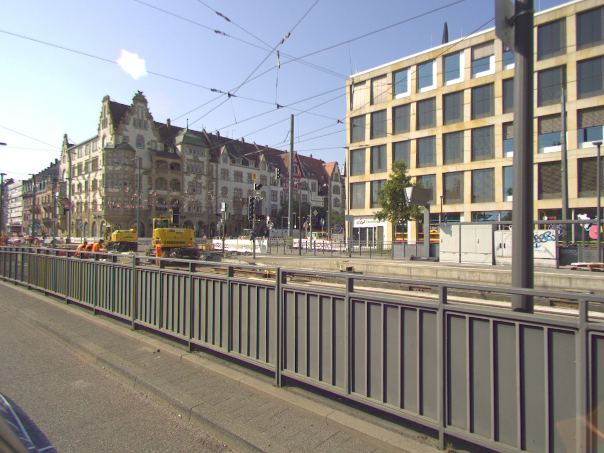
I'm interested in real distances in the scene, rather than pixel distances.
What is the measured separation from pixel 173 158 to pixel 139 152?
5.78 meters

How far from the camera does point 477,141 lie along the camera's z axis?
113ft

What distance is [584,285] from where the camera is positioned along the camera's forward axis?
1030 cm

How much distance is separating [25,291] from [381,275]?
36.3 feet

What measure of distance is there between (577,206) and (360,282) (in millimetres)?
25070

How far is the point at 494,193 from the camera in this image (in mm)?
33028

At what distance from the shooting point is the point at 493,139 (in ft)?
109

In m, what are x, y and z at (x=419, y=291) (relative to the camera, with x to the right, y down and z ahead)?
(3.51, 1.87, 11.28)

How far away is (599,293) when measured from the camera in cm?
1008

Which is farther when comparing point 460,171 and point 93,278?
point 460,171

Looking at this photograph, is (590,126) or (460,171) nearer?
(590,126)

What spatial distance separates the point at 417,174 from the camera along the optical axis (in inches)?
1489

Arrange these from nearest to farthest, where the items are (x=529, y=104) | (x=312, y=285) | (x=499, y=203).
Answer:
(x=529, y=104) → (x=312, y=285) → (x=499, y=203)

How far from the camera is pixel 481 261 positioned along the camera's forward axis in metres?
16.3

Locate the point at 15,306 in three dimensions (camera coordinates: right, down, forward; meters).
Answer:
(-5.31, 1.45, 7.40)

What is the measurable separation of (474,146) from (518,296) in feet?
93.4

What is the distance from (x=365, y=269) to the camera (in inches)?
607

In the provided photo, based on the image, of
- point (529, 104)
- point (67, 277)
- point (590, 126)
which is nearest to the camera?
point (529, 104)

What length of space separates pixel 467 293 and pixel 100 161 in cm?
7128

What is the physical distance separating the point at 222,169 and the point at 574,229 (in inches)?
2514

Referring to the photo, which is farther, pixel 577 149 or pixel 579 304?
pixel 577 149

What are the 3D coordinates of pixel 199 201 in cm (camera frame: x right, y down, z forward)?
(-1916, -457, 7324)

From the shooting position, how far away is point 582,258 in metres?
14.0
